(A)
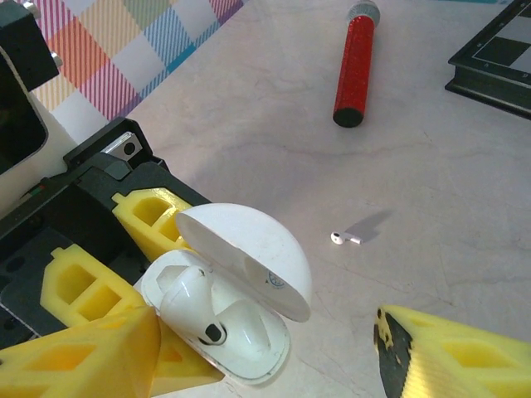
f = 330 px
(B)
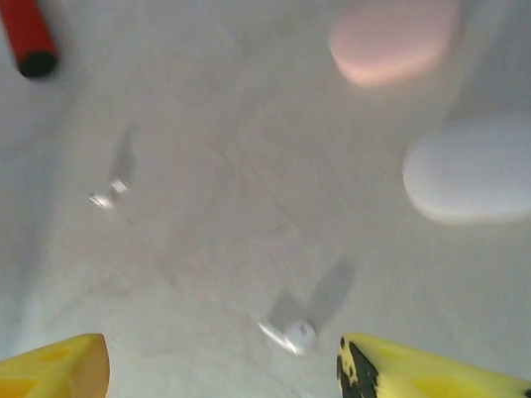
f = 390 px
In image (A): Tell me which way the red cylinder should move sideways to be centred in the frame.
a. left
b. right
a
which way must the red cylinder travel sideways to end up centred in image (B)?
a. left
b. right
b
